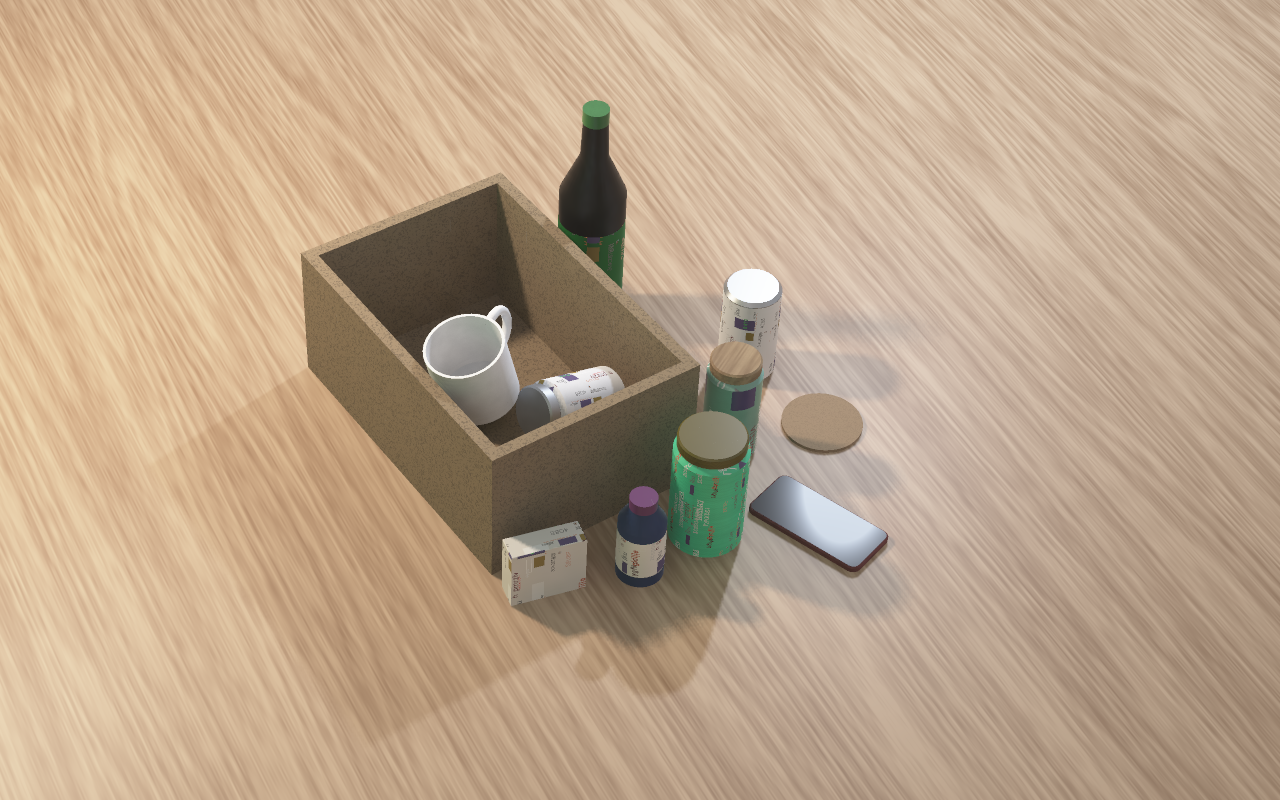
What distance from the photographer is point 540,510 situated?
2.626 m

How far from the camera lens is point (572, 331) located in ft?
9.283

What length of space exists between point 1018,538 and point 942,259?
0.460m

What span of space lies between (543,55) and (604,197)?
577mm

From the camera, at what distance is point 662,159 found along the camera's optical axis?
10.367 feet

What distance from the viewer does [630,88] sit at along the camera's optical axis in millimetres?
3263

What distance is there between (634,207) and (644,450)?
507mm

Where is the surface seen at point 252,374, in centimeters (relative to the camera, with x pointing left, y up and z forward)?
(43.7, 2.9, 284.6)

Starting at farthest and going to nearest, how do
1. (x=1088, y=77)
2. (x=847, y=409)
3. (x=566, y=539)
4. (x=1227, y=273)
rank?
(x=1088, y=77), (x=1227, y=273), (x=847, y=409), (x=566, y=539)

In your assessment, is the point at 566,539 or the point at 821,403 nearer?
the point at 566,539

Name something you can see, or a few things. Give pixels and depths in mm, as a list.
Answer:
- coaster (821,423): 2824 mm
- can (752,312): 2792 mm

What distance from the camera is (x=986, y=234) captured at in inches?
121.33

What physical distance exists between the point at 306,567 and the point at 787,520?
0.514 metres

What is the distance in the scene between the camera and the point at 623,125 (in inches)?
126.24

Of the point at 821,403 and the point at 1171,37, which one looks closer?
the point at 821,403

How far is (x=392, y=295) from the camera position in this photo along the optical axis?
112.23 inches

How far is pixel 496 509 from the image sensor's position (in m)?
2.579

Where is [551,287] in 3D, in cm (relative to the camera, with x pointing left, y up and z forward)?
(9.9, 12.6, 283.1)
